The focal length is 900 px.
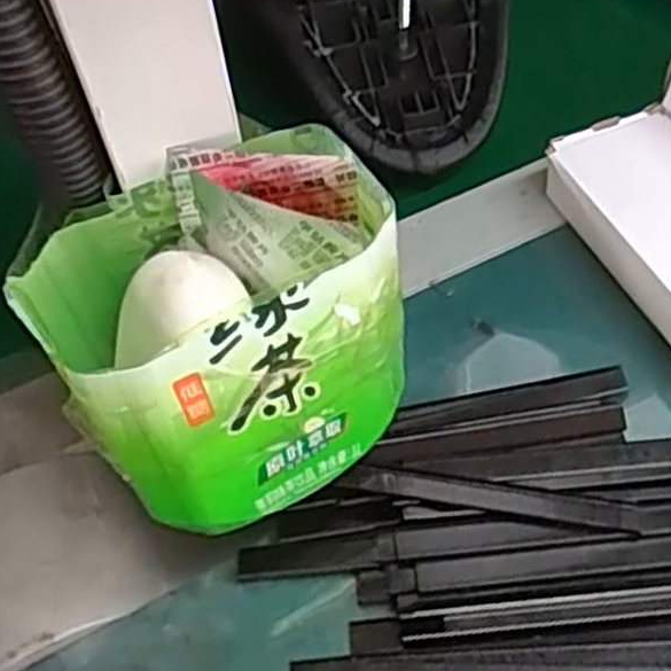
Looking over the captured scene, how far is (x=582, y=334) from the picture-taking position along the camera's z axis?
1.255 feet

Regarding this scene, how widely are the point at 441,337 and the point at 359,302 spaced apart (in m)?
0.135

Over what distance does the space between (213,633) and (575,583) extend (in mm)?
127

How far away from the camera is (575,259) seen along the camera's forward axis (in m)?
0.407

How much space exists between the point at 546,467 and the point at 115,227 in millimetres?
180

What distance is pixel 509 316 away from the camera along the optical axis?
0.392 meters

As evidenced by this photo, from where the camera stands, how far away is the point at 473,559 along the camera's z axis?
1.058ft

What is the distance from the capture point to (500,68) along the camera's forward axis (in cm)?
43.6

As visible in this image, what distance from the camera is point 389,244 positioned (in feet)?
0.851

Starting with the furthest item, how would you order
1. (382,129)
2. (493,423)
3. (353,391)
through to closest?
1. (382,129)
2. (493,423)
3. (353,391)

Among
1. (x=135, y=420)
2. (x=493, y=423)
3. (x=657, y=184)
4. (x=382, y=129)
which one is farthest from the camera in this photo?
(x=382, y=129)

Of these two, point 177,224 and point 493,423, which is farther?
point 493,423

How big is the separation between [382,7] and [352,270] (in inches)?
10.25

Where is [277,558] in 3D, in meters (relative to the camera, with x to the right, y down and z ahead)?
(-0.021, 0.080, 0.337)

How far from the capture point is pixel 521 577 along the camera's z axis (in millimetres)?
318

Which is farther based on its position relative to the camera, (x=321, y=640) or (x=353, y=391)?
(x=321, y=640)

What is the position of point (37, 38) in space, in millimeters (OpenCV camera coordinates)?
(-77, -77, 232)

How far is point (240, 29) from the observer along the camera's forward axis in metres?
0.505

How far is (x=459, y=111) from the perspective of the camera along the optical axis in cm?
43.6

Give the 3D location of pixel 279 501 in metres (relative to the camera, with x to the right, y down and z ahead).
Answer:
(-0.018, 0.054, 0.300)

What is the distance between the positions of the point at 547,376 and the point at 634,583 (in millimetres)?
91

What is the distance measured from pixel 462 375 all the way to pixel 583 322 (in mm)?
61

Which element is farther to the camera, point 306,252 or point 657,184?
point 657,184
